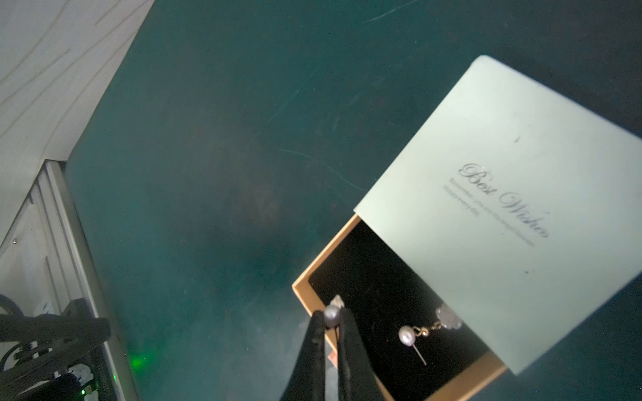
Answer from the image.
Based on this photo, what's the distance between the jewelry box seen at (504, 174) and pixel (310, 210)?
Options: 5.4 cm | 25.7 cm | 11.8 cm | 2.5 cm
11.8 cm
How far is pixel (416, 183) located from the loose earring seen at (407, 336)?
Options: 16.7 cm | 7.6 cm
7.6 cm
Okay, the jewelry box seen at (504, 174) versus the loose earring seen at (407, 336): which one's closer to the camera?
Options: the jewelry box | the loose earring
the jewelry box
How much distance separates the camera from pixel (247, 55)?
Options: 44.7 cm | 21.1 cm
21.1 cm
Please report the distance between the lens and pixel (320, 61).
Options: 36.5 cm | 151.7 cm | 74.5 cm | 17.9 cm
17.9 cm
